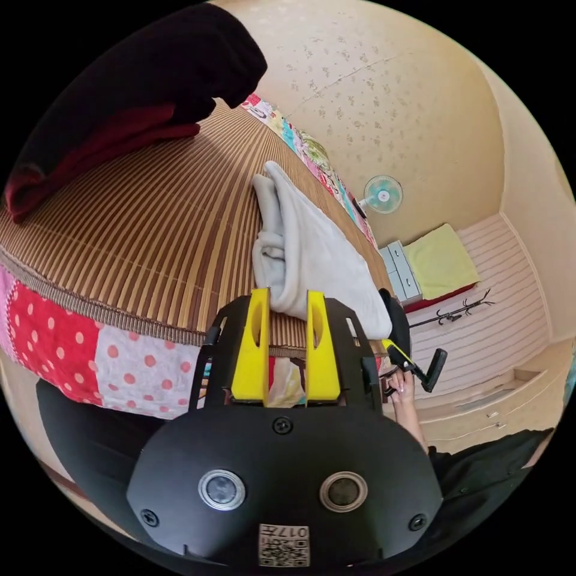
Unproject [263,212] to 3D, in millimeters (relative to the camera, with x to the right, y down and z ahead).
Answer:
(-46, -142, 271)

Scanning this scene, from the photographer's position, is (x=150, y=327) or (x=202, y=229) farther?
(x=202, y=229)

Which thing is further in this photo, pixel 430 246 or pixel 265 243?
pixel 430 246

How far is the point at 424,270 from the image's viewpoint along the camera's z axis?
6.720 ft

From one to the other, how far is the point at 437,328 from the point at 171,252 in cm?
308.0

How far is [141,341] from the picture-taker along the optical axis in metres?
0.103

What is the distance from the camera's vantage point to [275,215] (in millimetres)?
271

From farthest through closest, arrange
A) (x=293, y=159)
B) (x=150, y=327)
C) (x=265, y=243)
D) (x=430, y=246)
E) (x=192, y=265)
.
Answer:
1. (x=430, y=246)
2. (x=293, y=159)
3. (x=265, y=243)
4. (x=192, y=265)
5. (x=150, y=327)

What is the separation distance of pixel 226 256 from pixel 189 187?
4.74 inches

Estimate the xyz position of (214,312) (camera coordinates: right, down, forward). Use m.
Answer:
(-0.077, 0.019, 0.163)

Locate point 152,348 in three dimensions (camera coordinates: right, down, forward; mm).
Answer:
(-112, 44, 108)

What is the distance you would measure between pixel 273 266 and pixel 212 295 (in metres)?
0.107

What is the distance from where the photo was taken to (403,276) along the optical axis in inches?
83.79

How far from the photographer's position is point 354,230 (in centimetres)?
95.0

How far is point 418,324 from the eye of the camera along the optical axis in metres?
2.090

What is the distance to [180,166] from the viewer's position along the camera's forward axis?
0.182 metres

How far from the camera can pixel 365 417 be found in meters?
0.047

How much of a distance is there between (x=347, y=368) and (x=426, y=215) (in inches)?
114.19

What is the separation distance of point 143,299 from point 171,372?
2.60 inches

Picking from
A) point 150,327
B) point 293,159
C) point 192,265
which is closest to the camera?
point 150,327

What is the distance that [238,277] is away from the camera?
202 millimetres

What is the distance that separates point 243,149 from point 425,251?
2.857 meters
